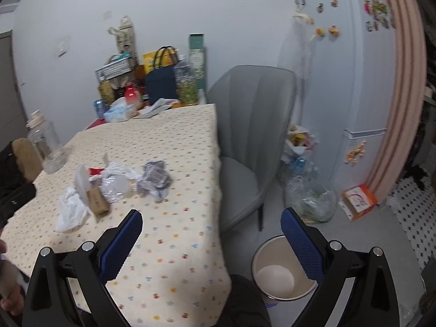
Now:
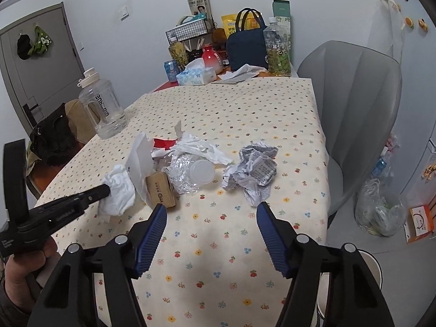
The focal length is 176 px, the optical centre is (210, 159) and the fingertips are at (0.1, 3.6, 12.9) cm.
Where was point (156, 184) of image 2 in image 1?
[94, 196]
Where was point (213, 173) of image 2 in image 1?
[129, 185]
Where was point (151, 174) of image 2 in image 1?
[90, 189]
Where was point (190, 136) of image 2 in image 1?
[114, 163]
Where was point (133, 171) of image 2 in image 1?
[77, 187]
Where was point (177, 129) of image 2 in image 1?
[105, 159]
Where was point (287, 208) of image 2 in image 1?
[179, 199]
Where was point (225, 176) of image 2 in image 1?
[136, 185]
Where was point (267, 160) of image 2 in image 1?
[158, 170]
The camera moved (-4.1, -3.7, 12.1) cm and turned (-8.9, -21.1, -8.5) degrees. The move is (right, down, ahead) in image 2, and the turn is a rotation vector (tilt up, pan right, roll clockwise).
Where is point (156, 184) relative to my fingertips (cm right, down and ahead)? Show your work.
Same point in image 1: (94, 196)
Lens distortion: too large to triangulate
Depth by eye ≈ 21.8 cm
Right of the camera ≈ -7.0 cm
Down from the camera ≈ 3.3 cm
From the fingertips = (right, down, depth) - fingertips = (-7.0, 3.3, 21.8) - (0.1, 3.6, 12.9) = (-7.1, -0.3, 8.9) cm
Between the fingers? no
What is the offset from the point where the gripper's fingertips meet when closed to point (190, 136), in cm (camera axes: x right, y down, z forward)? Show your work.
Same point in image 1: (114, 163)
Lens distortion: too large to triangulate
Depth by eye ≈ 32.6 cm
Right of the camera = (x - centre x) × depth / focal length = (190 - 210) × 32.6 / 176 = -3.7 cm
Down from the camera = (y - centre y) × depth / focal length = (136 - 159) × 32.6 / 176 = -4.3 cm
From the fingertips = (right, down, depth) - fingertips = (-3.7, -4.3, 32.6) - (0.1, 3.6, 12.9) = (-3.8, -7.9, 19.7) cm
Between the fingers? no
